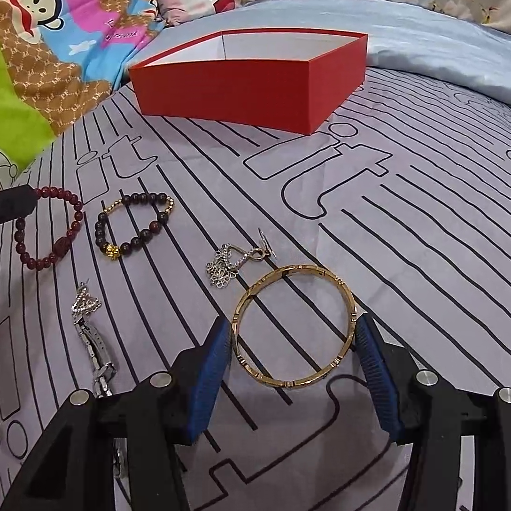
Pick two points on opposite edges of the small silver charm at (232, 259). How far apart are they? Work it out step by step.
True size ≈ 3.8 cm
Edge pixels: (208, 274), (267, 240)
Size in pixels = √((267 − 208)² + (274 − 240)²) = 68 px
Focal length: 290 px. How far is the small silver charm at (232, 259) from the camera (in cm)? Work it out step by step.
Depth = focal length × true size / size in pixels = 290 × 3.8 / 68 = 16.2 cm
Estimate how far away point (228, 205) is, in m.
0.18
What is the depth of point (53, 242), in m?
0.17
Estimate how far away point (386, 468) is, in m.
0.09
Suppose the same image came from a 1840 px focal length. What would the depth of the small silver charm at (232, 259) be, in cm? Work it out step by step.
Depth = focal length × true size / size in pixels = 1840 × 3.8 / 68 = 102.8 cm
